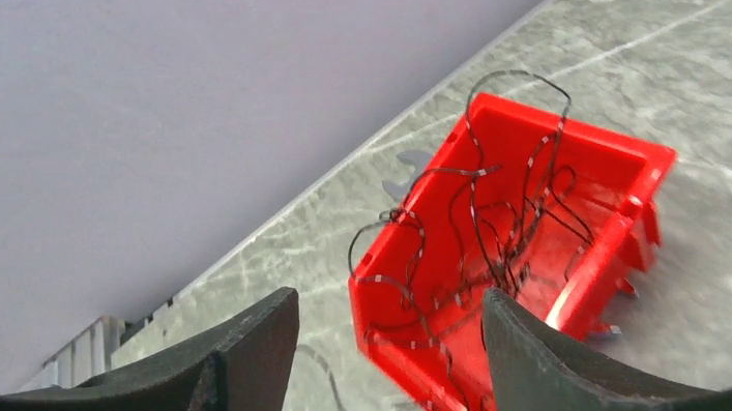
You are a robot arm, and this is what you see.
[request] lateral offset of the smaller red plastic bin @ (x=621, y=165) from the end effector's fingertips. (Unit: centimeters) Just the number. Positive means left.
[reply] -11.1
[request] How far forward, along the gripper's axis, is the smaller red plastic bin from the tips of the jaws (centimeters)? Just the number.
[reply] 8.8
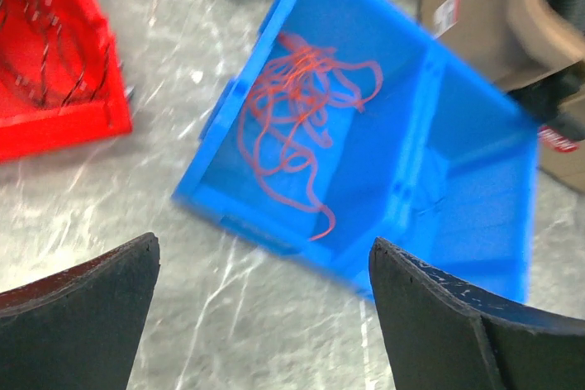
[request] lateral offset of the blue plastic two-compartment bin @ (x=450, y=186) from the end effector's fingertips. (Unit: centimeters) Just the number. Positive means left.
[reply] -22.0
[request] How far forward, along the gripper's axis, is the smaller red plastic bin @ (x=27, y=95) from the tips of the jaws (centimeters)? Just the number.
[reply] 15.6
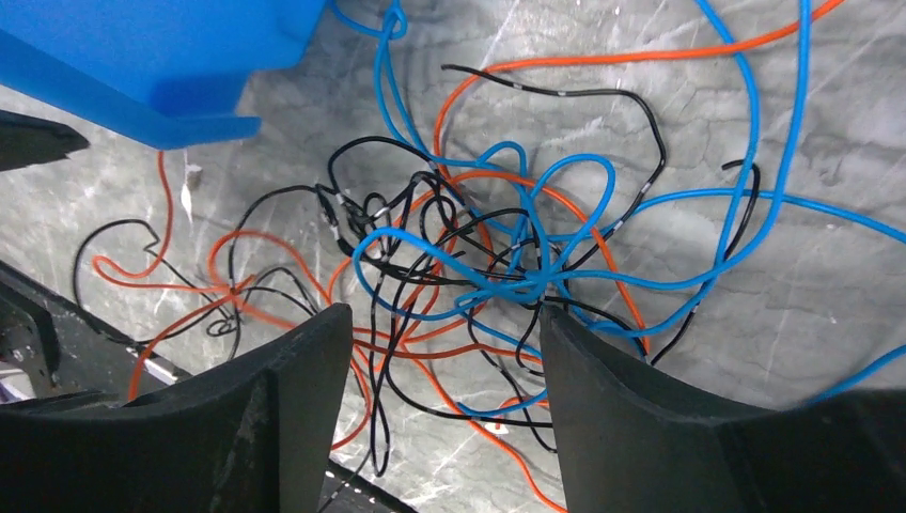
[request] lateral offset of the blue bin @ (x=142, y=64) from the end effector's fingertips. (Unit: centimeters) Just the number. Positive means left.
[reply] 7.1
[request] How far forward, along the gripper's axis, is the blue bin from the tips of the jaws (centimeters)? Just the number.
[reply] 2.3
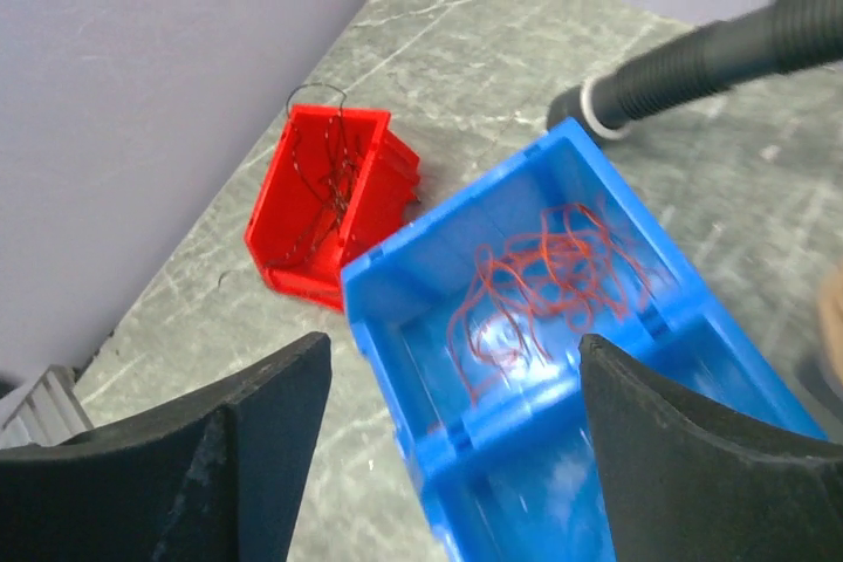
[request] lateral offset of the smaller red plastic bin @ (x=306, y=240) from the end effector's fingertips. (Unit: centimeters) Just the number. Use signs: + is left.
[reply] 16.9
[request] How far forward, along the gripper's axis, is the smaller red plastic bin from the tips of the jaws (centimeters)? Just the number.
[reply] 29.1
